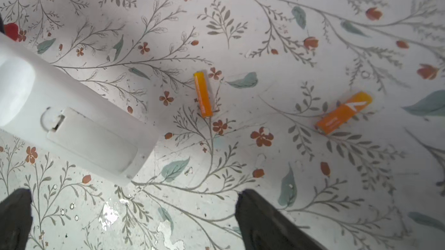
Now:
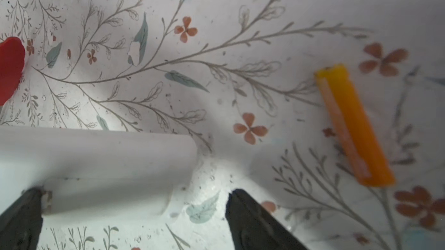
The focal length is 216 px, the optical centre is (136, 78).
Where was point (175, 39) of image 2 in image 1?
[137, 51]
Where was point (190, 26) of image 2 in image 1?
[146, 46]
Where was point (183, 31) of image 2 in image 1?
[143, 48]
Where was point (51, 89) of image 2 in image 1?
hidden
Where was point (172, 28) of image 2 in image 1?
[137, 46]
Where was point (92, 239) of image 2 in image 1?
[49, 178]
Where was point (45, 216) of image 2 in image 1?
moved
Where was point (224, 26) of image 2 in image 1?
[162, 50]
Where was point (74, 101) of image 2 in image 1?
hidden
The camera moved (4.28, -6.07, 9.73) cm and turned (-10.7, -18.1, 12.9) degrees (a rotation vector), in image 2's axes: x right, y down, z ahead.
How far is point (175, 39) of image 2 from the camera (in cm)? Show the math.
Match in image 1: (137, 51)
Lens distortion: small
With the camera's turn undone = (137, 51) rotated by (10.7, 18.1, -12.9) degrees = (197, -2)
Shift in y = -2 − 39 = -41 px
Pixels from centre = -2 − 78 = -80 px
Depth = (focal length × move down − pixels from centre × move ahead) ÷ shift = (216 × (-6.07) − (-80) × 9.73) ÷ (-41) = (-1311.12 − (-778.4)) ÷ (-41) = -532.72 ÷ (-41) = 13.0 cm
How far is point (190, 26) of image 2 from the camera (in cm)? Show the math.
Match in image 1: (146, 46)
Lens distortion: small
With the camera's turn undone = (146, 46) rotated by (10.7, 18.1, -12.9) degrees = (206, -10)
Shift in y = -10 − 26 = -36 px
Pixels from centre = -10 − 78 = -88 px
Depth = (focal length × move down − pixels from centre × move ahead) ÷ shift = (216 × (-6.07) − (-88) × 9.73) ÷ (-36) = (-1311.12 − (-856.24)) ÷ (-36) = -454.88 ÷ (-36) = 12.6 cm
